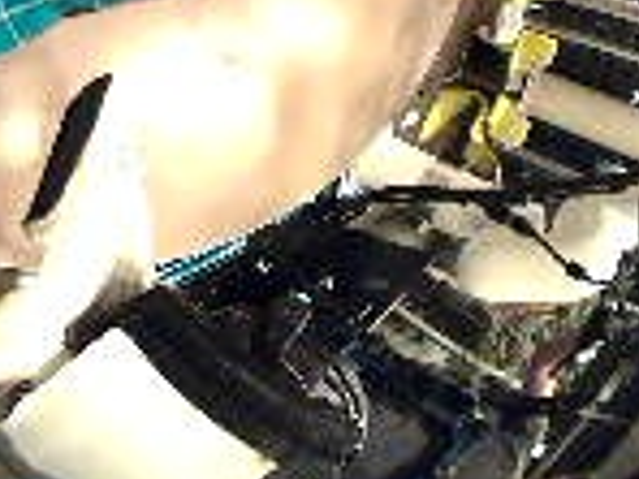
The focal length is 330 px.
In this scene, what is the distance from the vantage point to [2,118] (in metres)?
0.124

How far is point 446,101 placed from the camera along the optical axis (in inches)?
103.42

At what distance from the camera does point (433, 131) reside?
9.215ft

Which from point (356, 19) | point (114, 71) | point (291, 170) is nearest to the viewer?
point (114, 71)

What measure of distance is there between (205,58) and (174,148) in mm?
72

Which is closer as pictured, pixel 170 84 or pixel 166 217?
pixel 170 84

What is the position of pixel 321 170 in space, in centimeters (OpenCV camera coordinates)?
(0.3, -7.9, 39.4)

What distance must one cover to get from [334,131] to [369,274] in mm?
282

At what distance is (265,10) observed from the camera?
18.8cm

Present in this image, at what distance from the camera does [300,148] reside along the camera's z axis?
1.095 feet

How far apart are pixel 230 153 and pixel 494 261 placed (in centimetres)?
37.2

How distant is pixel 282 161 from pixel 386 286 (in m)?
0.299

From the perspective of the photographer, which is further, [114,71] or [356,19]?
[356,19]

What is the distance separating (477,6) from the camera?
2335 millimetres

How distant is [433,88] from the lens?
2496mm

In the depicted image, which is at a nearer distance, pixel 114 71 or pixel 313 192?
pixel 114 71

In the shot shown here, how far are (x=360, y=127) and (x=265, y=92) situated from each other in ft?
0.599

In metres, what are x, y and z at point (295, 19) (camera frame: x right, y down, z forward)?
(-0.014, -0.162, 0.212)

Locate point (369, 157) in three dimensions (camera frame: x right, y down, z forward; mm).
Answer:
(80, -125, 537)

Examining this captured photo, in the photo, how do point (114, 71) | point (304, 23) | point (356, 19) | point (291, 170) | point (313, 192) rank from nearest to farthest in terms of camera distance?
1. point (114, 71)
2. point (304, 23)
3. point (356, 19)
4. point (291, 170)
5. point (313, 192)

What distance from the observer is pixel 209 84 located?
201 mm

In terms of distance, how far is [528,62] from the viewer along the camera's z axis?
8.949 ft

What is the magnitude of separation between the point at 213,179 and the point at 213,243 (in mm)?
89
